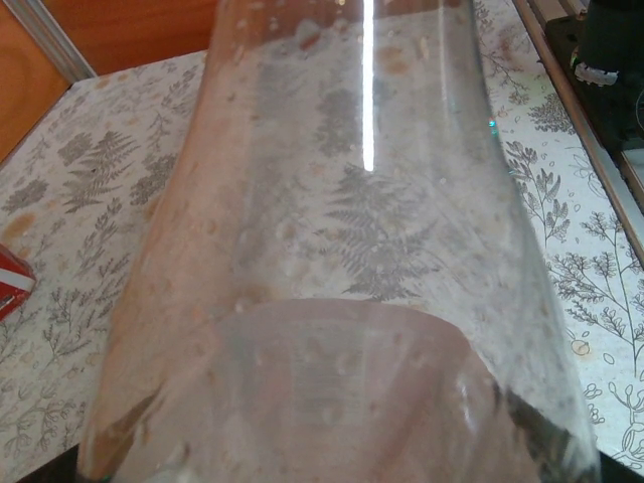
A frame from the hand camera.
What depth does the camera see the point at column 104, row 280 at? I'd say 35.7 centimeters.
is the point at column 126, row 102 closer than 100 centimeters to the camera yes
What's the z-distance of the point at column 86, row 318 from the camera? It's about 33.4 centimeters away.
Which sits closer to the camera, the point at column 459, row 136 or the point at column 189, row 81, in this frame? The point at column 459, row 136 sits closer.
